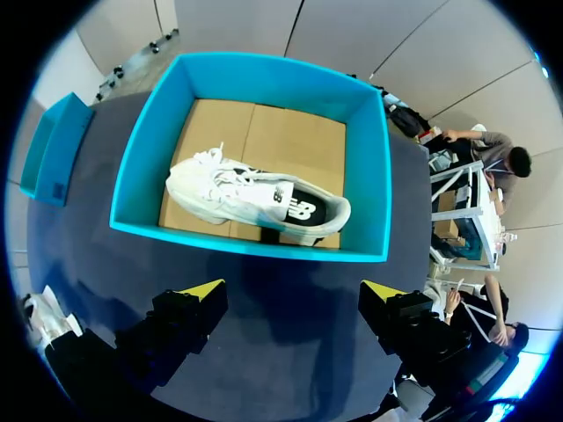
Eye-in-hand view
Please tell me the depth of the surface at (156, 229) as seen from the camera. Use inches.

7.7 inches

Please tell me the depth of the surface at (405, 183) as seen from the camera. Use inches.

16.6 inches

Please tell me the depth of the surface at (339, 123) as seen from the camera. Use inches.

15.0 inches

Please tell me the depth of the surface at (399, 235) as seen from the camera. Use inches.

15.8 inches

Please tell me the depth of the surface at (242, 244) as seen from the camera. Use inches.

7.5 inches

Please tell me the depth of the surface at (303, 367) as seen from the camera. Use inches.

12.6 inches

